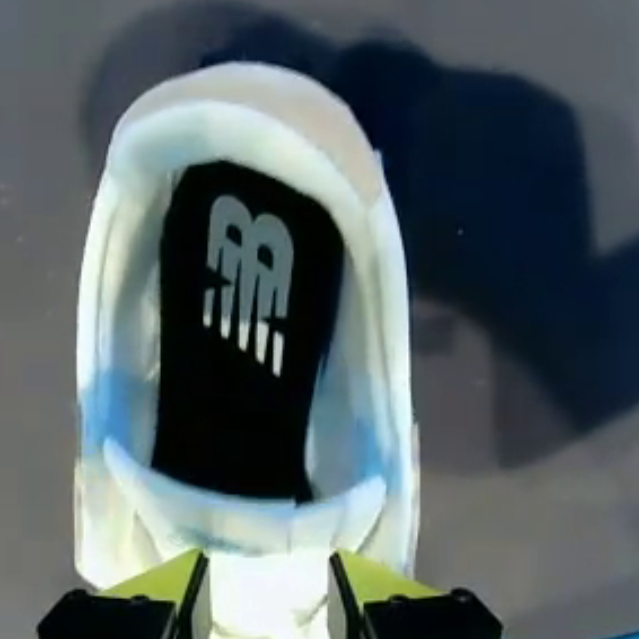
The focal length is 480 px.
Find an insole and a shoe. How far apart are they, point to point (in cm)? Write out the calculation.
Insole: pixel (254, 256), depth ≈ 15.2 cm
Shoe: pixel (242, 335), depth ≈ 16.0 cm
Gap across the image ≈ 2.6 cm
Depth gap = 16.0 - 15.2 = 0.8 cm
Straight-line distance = √(gap across the image² + depth gap²) = √(2.6² + 0.8²) = 2.7 cm
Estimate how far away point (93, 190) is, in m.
0.183
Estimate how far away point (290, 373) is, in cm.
16.2
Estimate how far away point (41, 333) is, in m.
0.204
